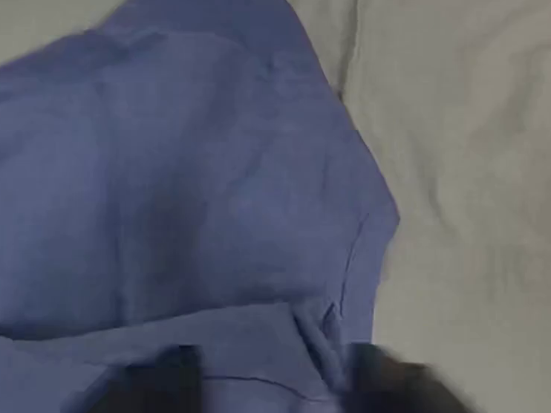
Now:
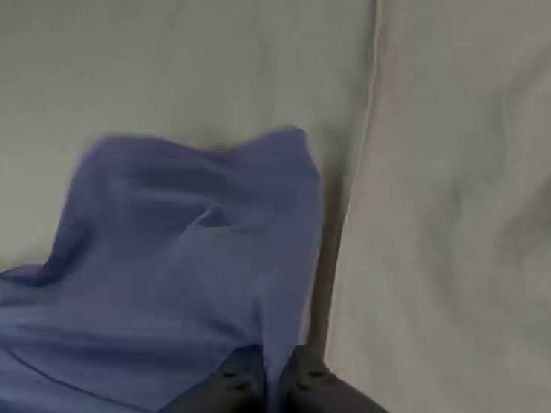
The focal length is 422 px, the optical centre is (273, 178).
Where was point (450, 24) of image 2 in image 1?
[419, 0]
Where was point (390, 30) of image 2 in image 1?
[371, 1]
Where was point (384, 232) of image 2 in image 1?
[374, 128]
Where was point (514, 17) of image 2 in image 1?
out of view
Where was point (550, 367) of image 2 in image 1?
[528, 233]
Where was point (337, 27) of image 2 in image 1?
out of view
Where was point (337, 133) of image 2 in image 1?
[331, 63]
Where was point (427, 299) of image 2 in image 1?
[415, 175]
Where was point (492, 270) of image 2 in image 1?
[467, 158]
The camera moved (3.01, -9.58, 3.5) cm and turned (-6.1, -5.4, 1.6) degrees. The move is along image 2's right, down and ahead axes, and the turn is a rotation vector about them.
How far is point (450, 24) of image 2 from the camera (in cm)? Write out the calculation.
Match in image 1: (419, 0)
Lens distortion: too large to triangulate
Depth by eye ≈ 31.0 cm
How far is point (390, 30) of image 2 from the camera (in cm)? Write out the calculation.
Match in image 1: (371, 1)
Lens distortion: too large to triangulate
Depth by eye ≈ 31.3 cm
